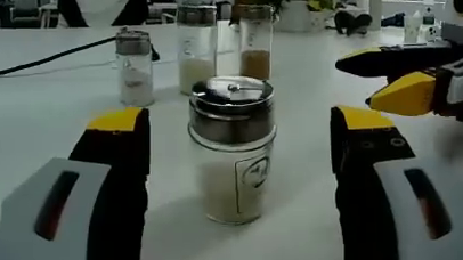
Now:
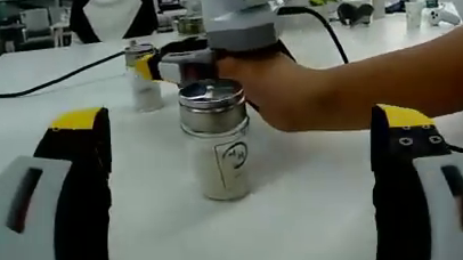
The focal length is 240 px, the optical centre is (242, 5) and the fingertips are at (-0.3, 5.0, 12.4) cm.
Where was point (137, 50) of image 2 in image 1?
[131, 37]
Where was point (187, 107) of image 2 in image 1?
[201, 111]
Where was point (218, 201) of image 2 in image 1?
[226, 224]
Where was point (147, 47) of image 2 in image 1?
[141, 35]
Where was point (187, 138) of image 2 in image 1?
[196, 148]
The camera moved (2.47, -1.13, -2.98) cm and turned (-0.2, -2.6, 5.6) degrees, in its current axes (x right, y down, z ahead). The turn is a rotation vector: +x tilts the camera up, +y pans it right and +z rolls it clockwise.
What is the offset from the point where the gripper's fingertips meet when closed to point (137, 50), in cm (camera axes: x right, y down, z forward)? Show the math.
Same point in image 1: (131, 37)
Lens distortion: large, but it mostly cancels out here
Without the rotation = (131, 37) rotated by (0.2, 2.6, -5.6) degrees = (148, 45)
Disparity in x = 148 - 137 = 11 px
Pixels from centre = 148 - 242 = -94 px
Depth = (focal length × move right - pixels from centre × move ahead) / disparity = (240 × 2.47 - (-94) × (-2.98)) / 11 = (592.8 - 280.12) / 11 = 312.68 / 11 = 28.4 cm
Right of the camera ≈ -13.6 cm
Down from the camera ≈ 5.9 cm
Offset = (right, down, depth) - fingertips = (-13.6, 5.9, 28.4) - (-0.3, 5.0, 12.4) = (-13.3, 0.9, 16.0) cm
If I closed now, would that point be between the fingertips? no
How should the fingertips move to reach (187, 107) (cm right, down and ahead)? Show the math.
Same point in image 1: (201, 111)
Lens distortion: too large to triangulate
Estimated depth ≈ 13.2 cm
Right of the camera ≈ -3.3 cm
Down from the camera ≈ 6.1 cm
Offset = (right, down, depth) - fingertips = (-3.3, 6.1, 13.2) - (-0.3, 5.0, 12.4) = (-3.0, 1.1, 0.8) cm
If I closed now, would that point be between the fingertips? maybe
